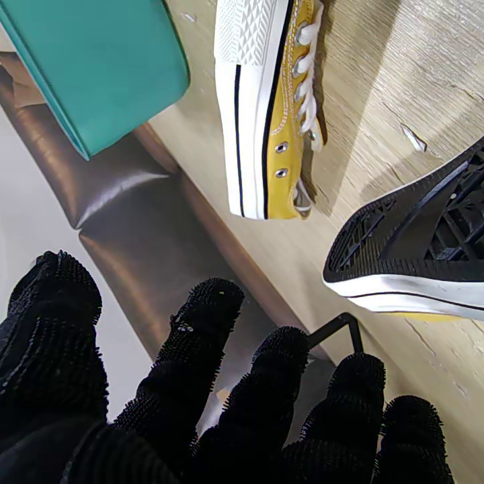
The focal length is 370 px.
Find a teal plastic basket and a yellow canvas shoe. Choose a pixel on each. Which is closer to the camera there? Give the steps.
Teal plastic basket: pixel (98, 48), depth ≈ 35.4 cm
Yellow canvas shoe: pixel (265, 35), depth ≈ 17.6 cm
Comparison: 17.6 < 35.4
Closer: yellow canvas shoe
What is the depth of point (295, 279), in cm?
48.7
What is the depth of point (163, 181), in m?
0.69
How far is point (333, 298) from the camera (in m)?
0.41
